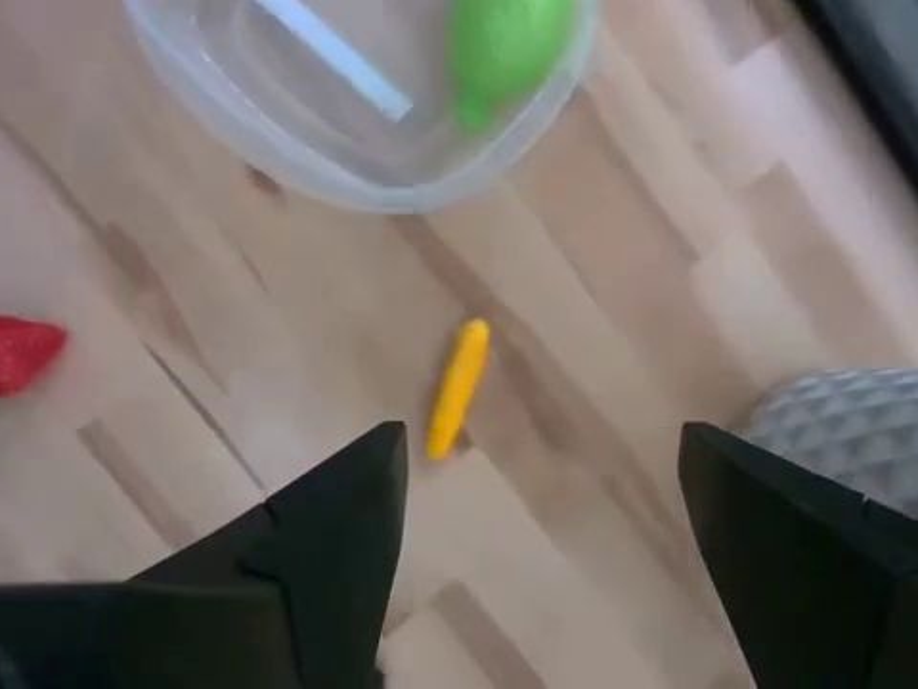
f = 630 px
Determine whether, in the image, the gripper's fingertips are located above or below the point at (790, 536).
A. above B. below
A
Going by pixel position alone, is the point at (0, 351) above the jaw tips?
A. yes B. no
A
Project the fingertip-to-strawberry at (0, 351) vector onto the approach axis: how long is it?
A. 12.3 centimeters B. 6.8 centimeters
A
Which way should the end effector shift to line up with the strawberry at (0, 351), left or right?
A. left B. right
A
